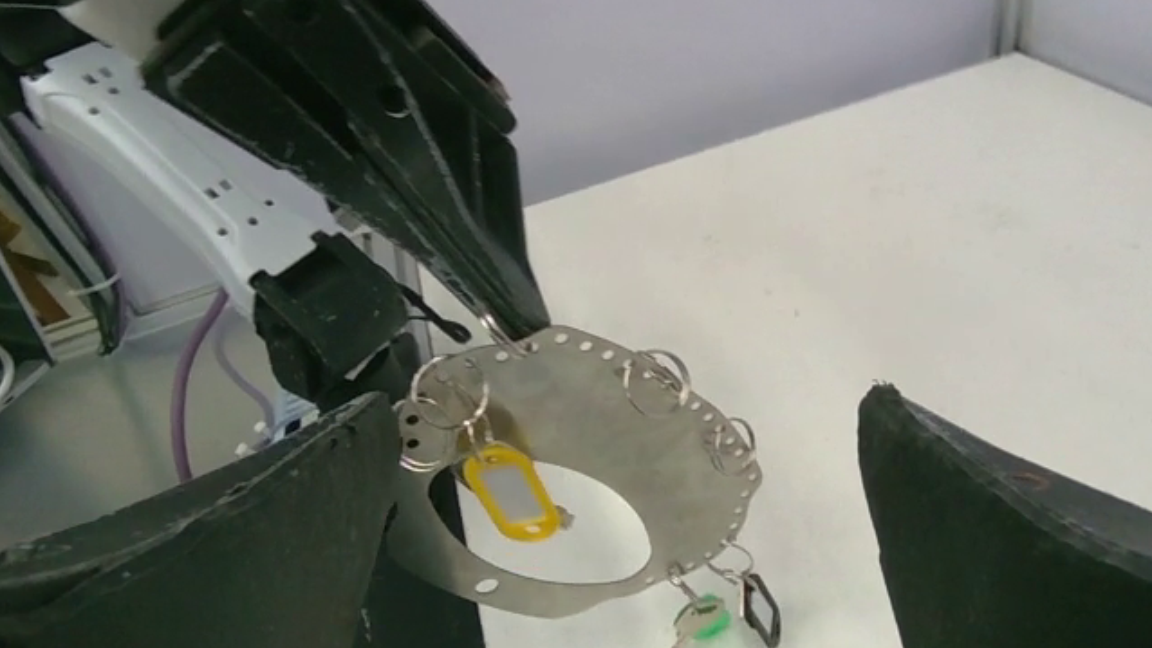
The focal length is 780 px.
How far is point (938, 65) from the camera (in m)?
0.917
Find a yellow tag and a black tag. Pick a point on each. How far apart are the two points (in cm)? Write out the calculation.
Yellow tag: pixel (495, 470), depth: about 25.3 cm
Black tag: pixel (757, 603), depth: about 40.8 cm
Gap in the image plane: about 14.9 cm
Depth gap = 40.8 - 25.3 = 15.5 cm
Total distance = sqrt(gap in the image plane^2 + depth gap^2) = sqrt(14.9^2 + 15.5^2) = 21.5 cm
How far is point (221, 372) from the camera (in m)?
0.672
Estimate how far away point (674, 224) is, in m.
0.718
